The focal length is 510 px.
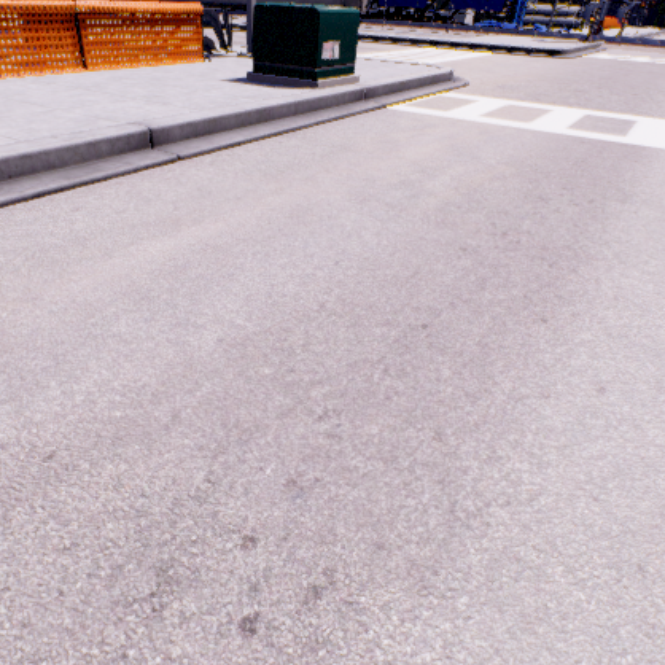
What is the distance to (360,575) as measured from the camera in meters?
1.56

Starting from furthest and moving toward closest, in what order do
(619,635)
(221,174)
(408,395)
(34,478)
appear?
(221,174)
(408,395)
(34,478)
(619,635)

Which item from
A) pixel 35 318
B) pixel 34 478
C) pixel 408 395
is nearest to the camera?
pixel 34 478

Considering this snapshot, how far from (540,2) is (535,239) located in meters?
72.2

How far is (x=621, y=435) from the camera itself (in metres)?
2.28

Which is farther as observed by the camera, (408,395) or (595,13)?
(595,13)

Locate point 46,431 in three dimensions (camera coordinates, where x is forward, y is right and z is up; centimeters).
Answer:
(196, -117, -41)

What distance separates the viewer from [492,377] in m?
2.57

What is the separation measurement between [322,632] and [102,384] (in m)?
1.49

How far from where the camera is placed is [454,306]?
3.20 metres

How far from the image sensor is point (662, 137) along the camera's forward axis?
8517 millimetres

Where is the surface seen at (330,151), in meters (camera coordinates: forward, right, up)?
(6.43, -0.06, 2.14)

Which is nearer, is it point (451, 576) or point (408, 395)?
point (451, 576)

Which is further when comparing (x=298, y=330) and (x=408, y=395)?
(x=298, y=330)

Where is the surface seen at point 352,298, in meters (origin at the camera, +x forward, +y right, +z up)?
(3.19, 0.11, 0.19)

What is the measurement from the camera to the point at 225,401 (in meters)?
2.23

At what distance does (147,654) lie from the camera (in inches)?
50.1

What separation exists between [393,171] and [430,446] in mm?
4351

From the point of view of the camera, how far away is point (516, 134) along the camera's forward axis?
807cm

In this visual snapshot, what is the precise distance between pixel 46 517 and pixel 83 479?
0.62 feet

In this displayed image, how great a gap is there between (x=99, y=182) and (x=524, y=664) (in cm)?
497

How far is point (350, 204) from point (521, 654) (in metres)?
3.94

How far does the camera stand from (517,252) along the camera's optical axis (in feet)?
13.3
